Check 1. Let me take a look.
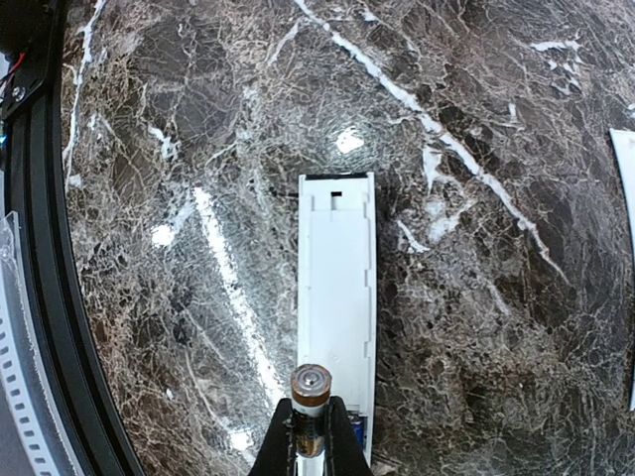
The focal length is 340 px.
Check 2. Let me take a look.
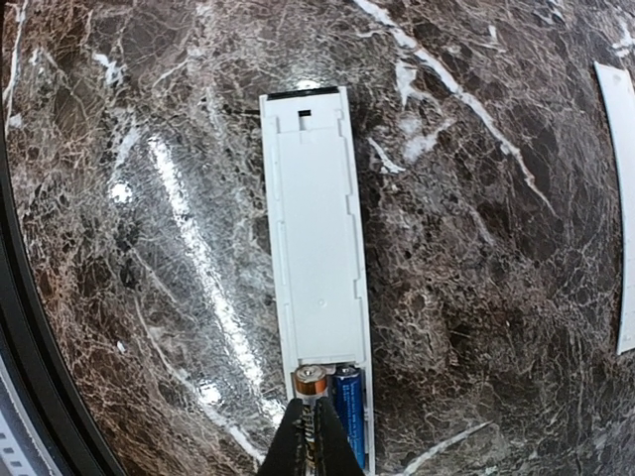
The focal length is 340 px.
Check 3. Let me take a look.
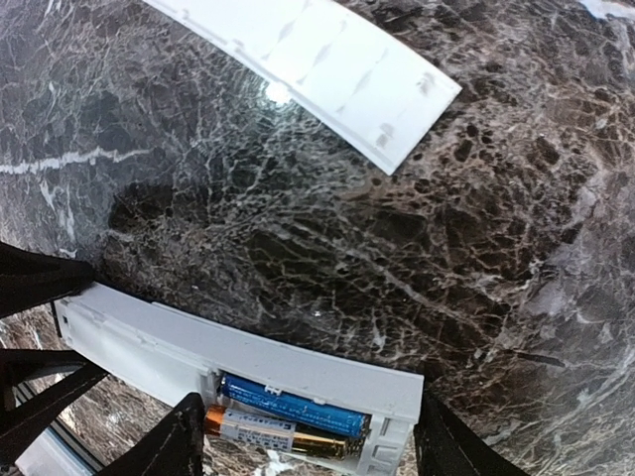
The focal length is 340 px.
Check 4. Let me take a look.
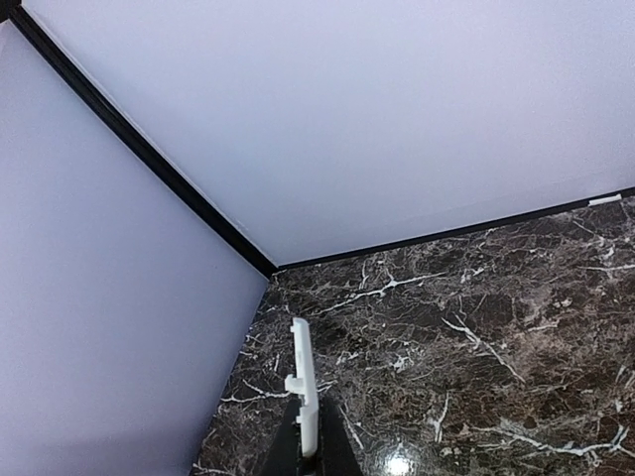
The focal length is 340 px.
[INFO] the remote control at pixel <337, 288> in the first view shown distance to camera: 12.3 centimetres.
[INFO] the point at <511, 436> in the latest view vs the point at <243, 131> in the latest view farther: The point at <243, 131> in the latest view.
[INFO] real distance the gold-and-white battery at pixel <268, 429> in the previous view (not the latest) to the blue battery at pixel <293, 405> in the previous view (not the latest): 1.1 centimetres.
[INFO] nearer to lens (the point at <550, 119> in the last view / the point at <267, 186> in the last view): The point at <550, 119> in the last view.
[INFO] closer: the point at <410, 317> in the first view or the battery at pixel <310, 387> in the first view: The battery at pixel <310, 387> in the first view.
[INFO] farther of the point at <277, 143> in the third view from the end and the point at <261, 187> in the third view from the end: The point at <261, 187> in the third view from the end.
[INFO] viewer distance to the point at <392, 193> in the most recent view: 60.4 centimetres.
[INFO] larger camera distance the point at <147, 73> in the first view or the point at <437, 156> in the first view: The point at <147, 73> in the first view.
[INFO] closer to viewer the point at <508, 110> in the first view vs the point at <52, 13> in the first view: The point at <508, 110> in the first view.
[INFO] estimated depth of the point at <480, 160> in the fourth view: 48.8 centimetres.
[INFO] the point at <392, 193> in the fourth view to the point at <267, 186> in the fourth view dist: 25.5 centimetres.
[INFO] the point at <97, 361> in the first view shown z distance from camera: 16.2 centimetres.
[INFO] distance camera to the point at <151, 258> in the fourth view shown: 67.8 centimetres.
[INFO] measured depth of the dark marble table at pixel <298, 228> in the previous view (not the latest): 9.7 centimetres.
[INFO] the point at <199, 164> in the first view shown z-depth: 16.6 centimetres.
